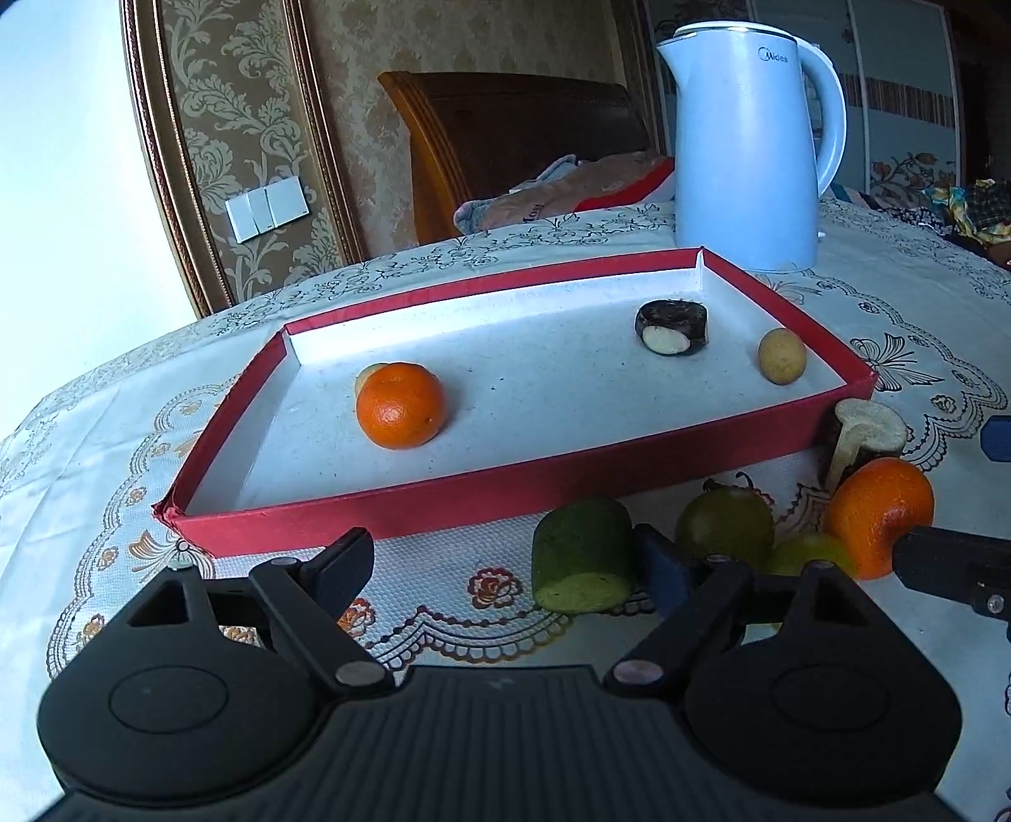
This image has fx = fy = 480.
Operator: Edge to edge, how wide is the orange at (402, 401)?
Robot: 4.2 centimetres
Operator: Along the viewing direction, how far away is the small yellow fruit at (781, 349)?
Robot: 21.2 centimetres
Operator: Of the two, the light-blue Midea kettle and the shallow red-rimmed tray, which is closest to the camera?
Robot: The shallow red-rimmed tray
